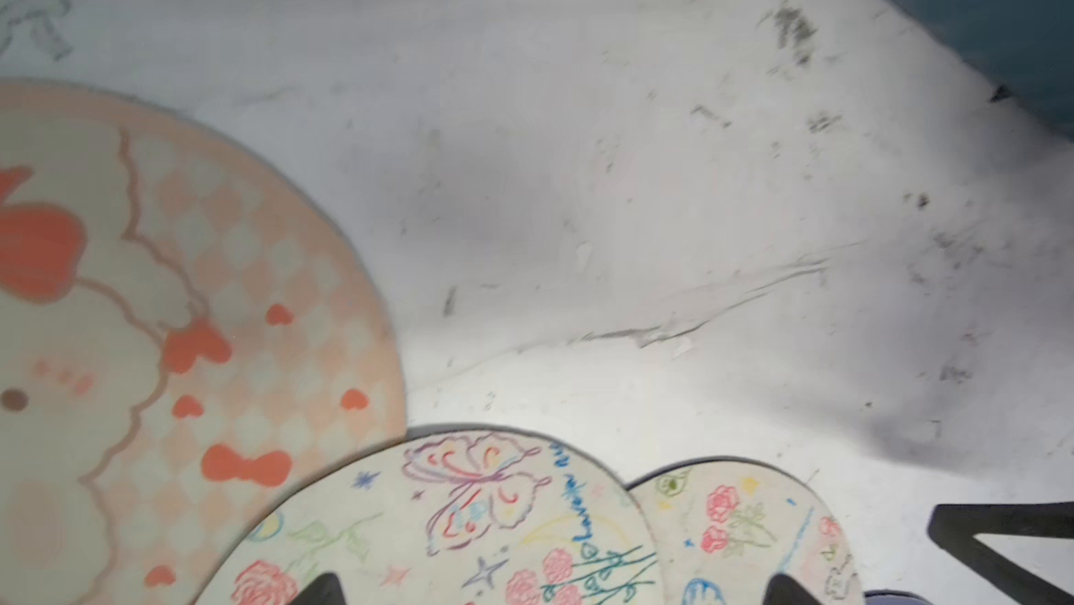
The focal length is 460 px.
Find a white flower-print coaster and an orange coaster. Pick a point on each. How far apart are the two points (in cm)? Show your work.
White flower-print coaster: pixel (487, 548), depth ≈ 17.6 cm
Orange coaster: pixel (157, 356), depth ≈ 13.8 cm
Difference in the image plane ≈ 11.6 cm
Depth difference = 17.6 − 13.8 = 3.8 cm
Distance = √(difference in the image plane² + depth difference²) = √(11.6² + 3.8²) = 12.2 cm
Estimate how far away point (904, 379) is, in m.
0.228
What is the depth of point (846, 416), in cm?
22.0
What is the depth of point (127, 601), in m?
0.144
